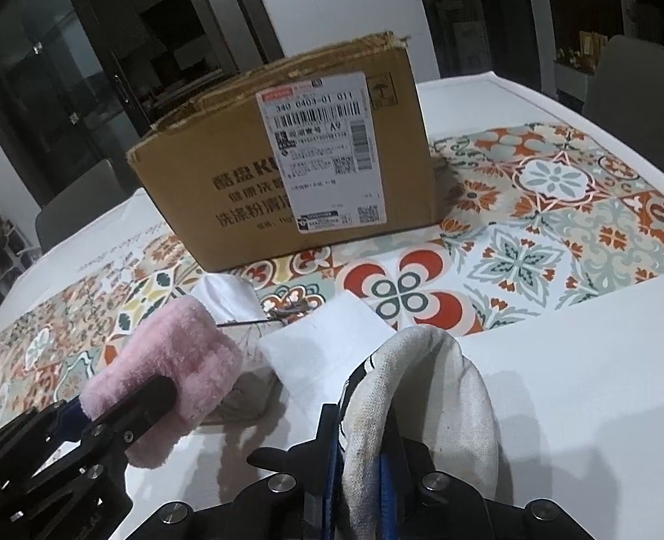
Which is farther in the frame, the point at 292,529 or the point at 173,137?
the point at 173,137

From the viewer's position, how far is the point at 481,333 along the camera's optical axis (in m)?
0.20

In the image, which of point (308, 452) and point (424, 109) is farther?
point (424, 109)

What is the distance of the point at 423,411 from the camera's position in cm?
12.1

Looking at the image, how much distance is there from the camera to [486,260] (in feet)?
0.80

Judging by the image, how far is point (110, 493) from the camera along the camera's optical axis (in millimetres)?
79

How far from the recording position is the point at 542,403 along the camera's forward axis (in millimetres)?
157

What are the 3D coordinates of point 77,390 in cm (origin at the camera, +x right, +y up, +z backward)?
(-27.6, -11.6, -29.6)

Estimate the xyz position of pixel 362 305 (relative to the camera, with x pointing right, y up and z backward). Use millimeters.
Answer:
(21, -24, -241)

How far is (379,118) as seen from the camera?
0.23 metres

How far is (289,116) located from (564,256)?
217mm

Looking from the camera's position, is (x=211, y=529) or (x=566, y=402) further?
(x=566, y=402)

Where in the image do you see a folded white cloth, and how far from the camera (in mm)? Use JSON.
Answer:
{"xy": [327, 337], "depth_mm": 230}

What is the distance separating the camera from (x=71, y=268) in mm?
579

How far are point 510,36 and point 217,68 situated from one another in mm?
2667

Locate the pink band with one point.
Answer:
[165, 372]

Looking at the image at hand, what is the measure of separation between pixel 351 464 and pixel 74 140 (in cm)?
207.4

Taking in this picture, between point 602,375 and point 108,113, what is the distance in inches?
144.70

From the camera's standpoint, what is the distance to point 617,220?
0.23 m
